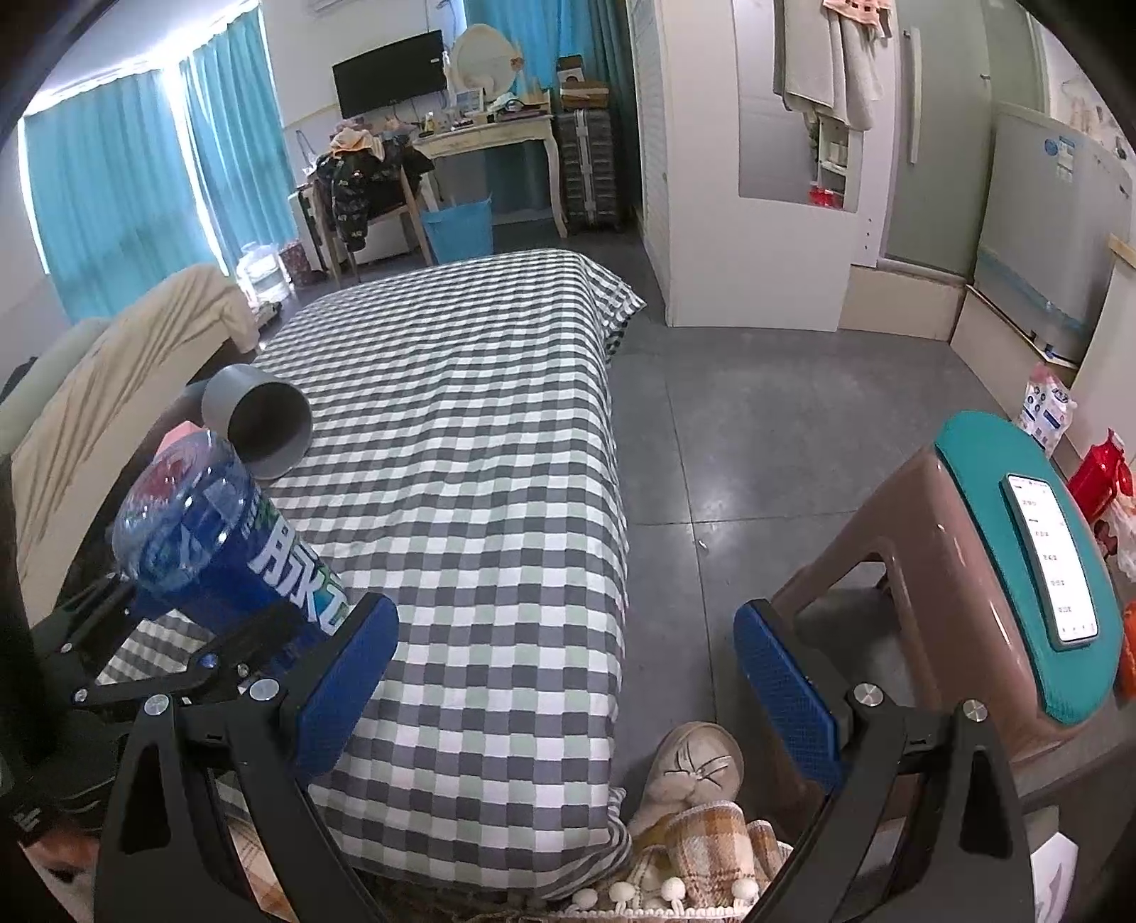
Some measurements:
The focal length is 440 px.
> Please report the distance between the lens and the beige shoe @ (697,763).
407 mm.
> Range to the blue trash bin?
1753 mm.
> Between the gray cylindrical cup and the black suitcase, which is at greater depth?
The black suitcase.
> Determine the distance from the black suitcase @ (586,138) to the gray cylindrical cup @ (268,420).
2176 mm.
